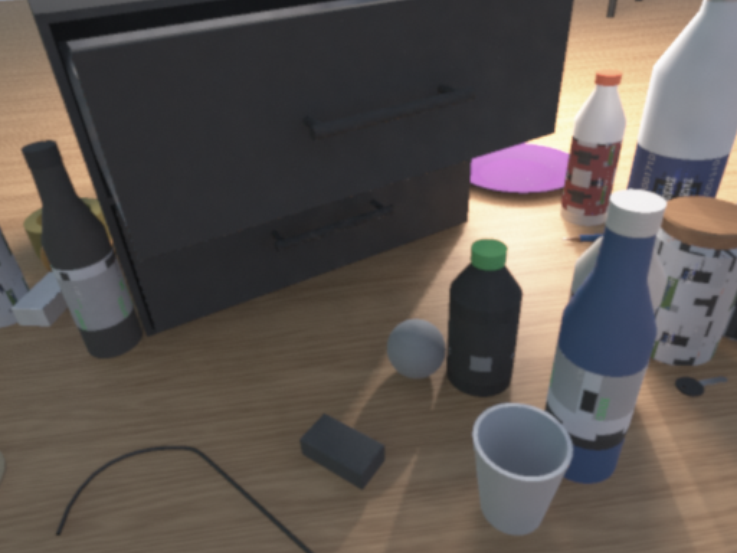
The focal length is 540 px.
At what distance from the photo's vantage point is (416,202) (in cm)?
70.5

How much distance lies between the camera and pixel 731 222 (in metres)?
0.468

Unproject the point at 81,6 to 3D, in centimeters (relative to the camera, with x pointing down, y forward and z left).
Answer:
(-22.8, 44.2, 24.3)

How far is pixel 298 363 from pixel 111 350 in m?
0.205

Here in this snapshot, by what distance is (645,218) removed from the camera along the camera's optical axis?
12.61 inches

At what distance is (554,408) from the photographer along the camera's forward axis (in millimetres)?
419

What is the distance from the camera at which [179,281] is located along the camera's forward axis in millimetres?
581

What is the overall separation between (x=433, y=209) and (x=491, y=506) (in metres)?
0.418

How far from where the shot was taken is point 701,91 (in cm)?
52.1

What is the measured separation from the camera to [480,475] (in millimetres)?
389

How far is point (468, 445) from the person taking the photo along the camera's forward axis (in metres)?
0.470

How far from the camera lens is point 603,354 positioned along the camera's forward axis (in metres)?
0.363

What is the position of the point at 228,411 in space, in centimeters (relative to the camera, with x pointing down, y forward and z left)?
(12.7, 51.2, 13.3)

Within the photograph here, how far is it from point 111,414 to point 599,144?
0.645m

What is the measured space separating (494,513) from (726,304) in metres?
0.283

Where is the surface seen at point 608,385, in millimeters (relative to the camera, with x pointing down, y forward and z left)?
(73, 376, -162)
